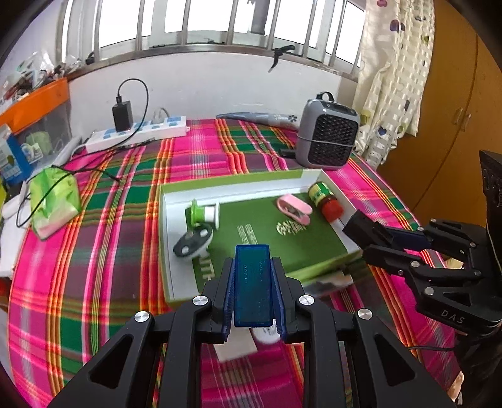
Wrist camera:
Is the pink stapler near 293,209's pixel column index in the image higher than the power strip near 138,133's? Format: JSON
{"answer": "yes"}
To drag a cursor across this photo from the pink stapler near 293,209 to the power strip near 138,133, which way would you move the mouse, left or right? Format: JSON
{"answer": "left"}
